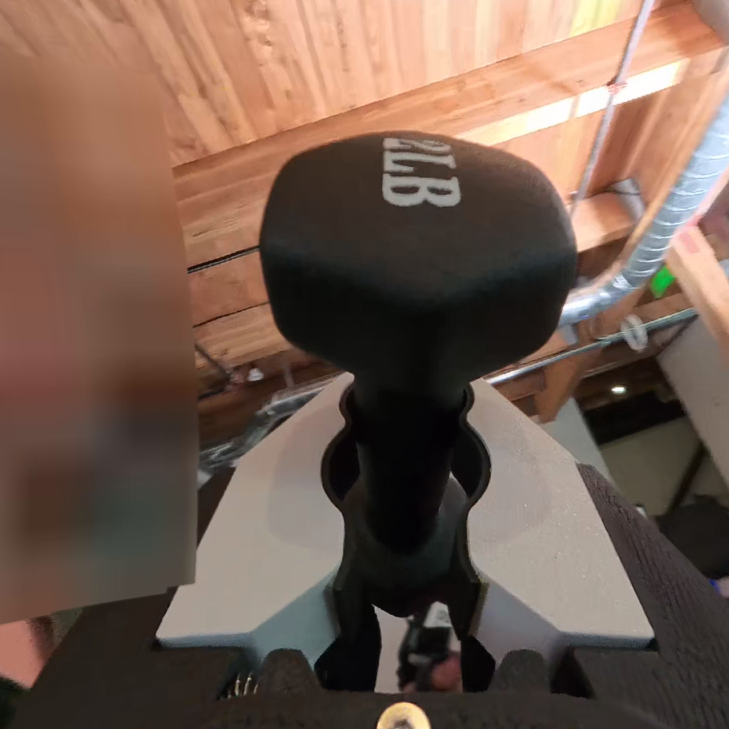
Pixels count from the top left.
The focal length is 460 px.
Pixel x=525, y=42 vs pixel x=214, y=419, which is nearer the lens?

Pixel x=525, y=42.

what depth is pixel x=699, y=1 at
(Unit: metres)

2.40 metres.

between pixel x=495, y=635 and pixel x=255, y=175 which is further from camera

Pixel x=255, y=175.

